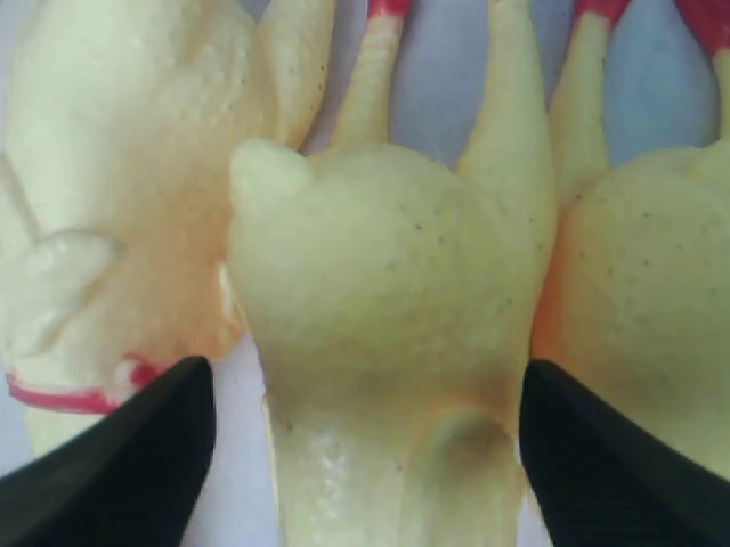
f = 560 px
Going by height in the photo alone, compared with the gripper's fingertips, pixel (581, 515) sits lower.
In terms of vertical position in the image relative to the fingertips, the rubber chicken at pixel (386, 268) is further up.
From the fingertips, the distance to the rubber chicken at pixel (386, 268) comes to 2.8 centimeters.
